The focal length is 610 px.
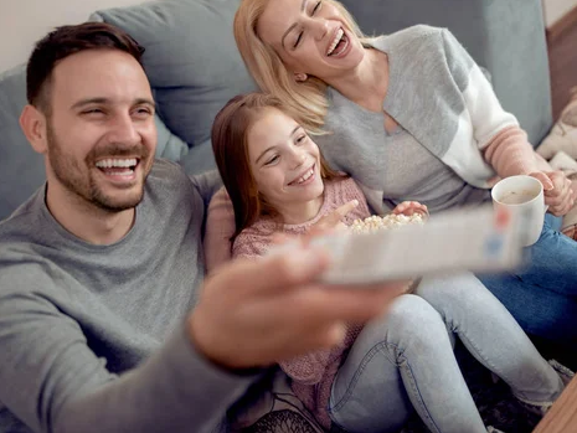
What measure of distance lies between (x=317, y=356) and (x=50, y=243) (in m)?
0.48

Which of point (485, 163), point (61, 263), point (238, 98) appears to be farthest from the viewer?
point (485, 163)

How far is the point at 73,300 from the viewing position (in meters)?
0.90

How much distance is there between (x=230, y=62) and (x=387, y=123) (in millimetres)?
515

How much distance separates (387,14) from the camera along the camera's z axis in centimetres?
196

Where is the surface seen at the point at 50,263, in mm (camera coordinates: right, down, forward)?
(-352, 69, 920)

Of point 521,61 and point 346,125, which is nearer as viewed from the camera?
point 346,125

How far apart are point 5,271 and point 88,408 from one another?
0.97ft

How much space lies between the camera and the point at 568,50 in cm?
311

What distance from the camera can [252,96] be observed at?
121cm

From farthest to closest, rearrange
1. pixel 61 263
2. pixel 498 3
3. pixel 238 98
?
pixel 498 3, pixel 238 98, pixel 61 263

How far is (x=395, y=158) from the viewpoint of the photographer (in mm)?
1361

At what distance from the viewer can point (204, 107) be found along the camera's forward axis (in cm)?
165

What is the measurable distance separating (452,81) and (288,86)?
0.36 metres

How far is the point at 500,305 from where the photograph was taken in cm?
114

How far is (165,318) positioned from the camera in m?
1.05

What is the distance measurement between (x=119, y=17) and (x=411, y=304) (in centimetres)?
105

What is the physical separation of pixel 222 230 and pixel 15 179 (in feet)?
1.56

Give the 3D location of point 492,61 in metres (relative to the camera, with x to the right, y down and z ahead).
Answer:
(0.61, -0.47, 1.81)

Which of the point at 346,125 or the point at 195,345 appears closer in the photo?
the point at 195,345

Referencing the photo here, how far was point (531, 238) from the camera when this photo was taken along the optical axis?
1033mm

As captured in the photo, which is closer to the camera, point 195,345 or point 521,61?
point 195,345

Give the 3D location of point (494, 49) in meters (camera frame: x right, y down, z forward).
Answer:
(0.62, -0.50, 1.81)
